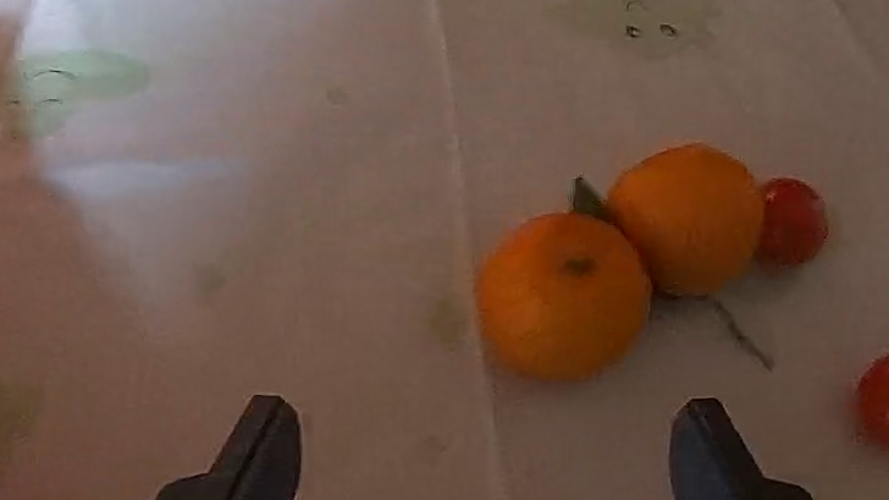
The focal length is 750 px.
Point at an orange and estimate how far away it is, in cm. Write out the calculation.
Location: (566, 294)
Edge pixels: (484, 336), (638, 258)
Span in pixels = √((638 − 484)² + (336 − 258)²) = 173 px
Actual span ≈ 3.9 cm
Distance = focal length × actual span / span in pixels = 750 × 3.9 / 173 = 16.9 cm
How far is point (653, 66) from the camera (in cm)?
25.5
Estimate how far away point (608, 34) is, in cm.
26.3
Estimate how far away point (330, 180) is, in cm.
21.4
